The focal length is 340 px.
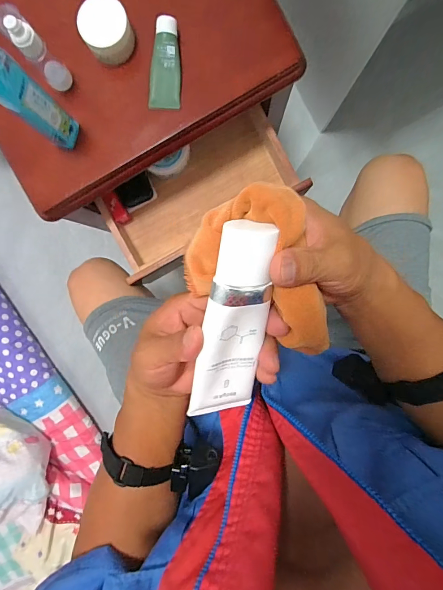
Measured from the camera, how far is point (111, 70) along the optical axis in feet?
1.63

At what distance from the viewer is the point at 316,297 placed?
0.832 feet

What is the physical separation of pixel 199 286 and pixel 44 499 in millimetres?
997

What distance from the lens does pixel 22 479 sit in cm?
88.8

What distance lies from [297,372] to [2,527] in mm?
1164

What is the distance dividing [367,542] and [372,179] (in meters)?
0.48

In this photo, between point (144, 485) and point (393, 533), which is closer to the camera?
point (393, 533)

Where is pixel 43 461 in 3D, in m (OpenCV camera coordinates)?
(-0.489, 0.458, 0.928)

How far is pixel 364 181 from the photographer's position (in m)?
0.54

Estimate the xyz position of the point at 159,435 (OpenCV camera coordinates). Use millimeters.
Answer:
(-61, 140, 337)

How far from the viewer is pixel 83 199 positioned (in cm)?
51.8

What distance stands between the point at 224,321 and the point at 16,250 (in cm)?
102.5

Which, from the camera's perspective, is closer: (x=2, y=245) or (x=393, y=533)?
(x=393, y=533)

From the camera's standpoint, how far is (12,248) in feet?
3.41

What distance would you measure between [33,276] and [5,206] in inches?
8.74

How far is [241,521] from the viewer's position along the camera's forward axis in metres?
0.25

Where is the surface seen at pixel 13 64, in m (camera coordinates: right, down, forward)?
(-0.217, -0.240, 0.353)

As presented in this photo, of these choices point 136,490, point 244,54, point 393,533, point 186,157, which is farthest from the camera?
point 186,157

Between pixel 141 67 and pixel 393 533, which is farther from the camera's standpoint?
pixel 141 67

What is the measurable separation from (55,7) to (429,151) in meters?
1.20

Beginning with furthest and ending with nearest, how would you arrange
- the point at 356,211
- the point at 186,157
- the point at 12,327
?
the point at 12,327
the point at 186,157
the point at 356,211

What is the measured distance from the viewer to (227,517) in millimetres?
264

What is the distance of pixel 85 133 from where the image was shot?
1.664 feet
